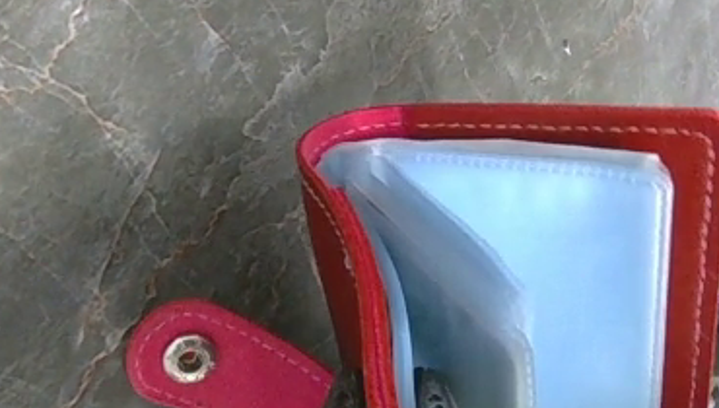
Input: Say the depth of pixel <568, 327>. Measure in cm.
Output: 13.3 cm.
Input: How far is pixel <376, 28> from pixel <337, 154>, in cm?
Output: 6.2 cm.
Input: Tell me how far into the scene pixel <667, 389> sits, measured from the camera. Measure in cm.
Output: 13.9 cm.
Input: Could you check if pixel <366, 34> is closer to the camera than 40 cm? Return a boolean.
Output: True
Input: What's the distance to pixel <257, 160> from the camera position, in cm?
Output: 16.9 cm.
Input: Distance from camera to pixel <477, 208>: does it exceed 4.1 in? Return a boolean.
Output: True
